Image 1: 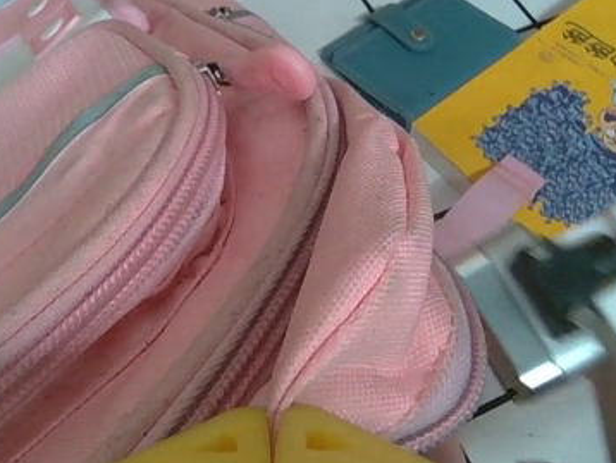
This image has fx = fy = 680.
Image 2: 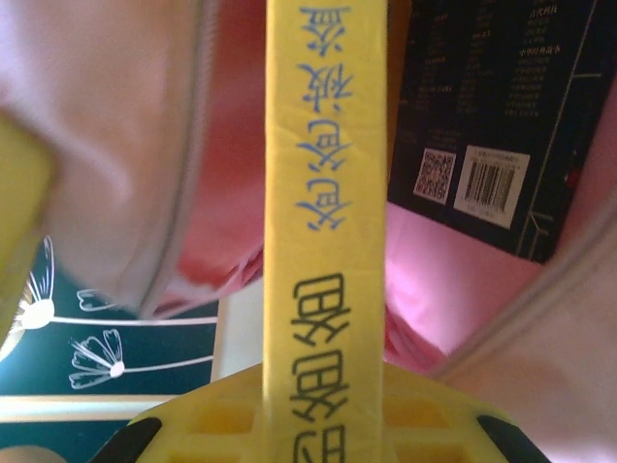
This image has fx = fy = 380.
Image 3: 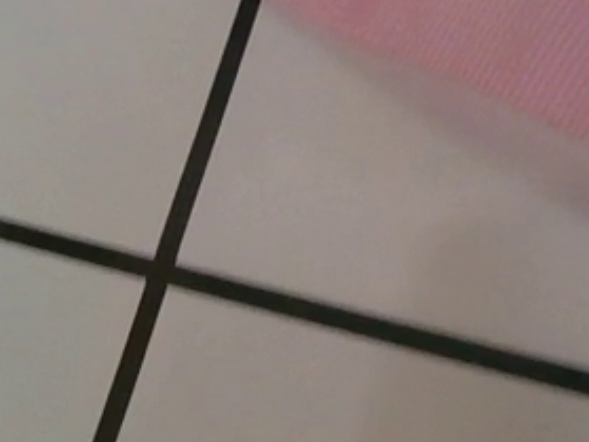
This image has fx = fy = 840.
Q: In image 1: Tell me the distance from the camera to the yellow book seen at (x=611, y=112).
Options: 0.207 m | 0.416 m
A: 0.416 m
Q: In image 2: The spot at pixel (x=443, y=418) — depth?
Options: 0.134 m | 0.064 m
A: 0.064 m
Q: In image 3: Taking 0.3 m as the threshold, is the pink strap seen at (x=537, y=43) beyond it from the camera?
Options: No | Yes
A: No
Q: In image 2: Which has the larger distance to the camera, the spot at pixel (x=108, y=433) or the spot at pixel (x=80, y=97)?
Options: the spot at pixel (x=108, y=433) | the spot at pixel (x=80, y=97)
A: the spot at pixel (x=108, y=433)
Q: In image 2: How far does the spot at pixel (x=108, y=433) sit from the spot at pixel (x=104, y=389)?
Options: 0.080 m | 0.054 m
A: 0.080 m
